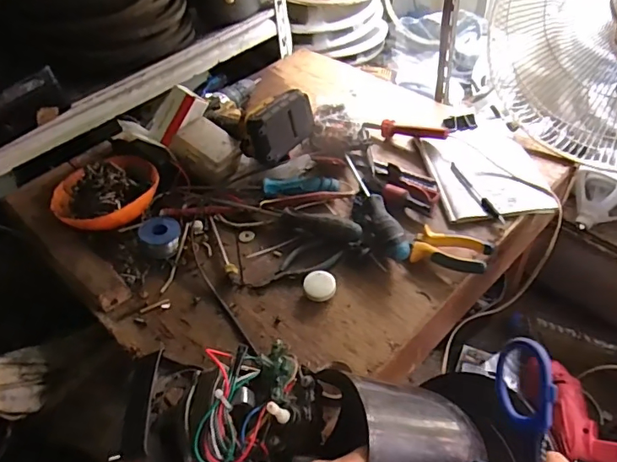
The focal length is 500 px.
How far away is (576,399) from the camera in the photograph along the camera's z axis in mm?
730

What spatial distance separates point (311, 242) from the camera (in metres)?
0.677

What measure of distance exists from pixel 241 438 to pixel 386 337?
25.8 cm

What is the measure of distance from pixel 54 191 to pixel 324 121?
1.374 feet

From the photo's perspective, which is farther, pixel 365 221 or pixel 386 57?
pixel 386 57

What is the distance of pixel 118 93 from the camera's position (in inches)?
33.89

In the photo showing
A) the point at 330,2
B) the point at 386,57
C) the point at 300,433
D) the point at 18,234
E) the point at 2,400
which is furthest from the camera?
the point at 386,57

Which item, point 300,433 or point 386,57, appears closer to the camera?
point 300,433

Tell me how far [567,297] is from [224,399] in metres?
0.904

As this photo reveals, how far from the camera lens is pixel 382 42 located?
1.237 meters

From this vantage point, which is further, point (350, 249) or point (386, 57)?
point (386, 57)

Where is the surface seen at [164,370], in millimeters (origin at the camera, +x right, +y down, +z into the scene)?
(-122, 118, 418)

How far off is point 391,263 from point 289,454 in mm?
334

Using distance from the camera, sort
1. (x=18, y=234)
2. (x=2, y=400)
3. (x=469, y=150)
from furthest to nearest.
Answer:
1. (x=18, y=234)
2. (x=469, y=150)
3. (x=2, y=400)

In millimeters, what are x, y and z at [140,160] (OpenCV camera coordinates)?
(-261, -110, 771)

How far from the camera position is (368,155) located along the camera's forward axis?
2.570ft

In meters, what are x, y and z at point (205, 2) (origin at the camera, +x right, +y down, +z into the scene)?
(-0.194, -0.431, 0.937)

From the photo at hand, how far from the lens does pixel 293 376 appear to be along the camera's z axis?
1.238 feet

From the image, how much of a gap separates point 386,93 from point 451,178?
30.0cm

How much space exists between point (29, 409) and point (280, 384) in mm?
477

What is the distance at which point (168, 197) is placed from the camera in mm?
765

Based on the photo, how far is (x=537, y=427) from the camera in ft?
1.078

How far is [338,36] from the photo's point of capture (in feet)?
3.716
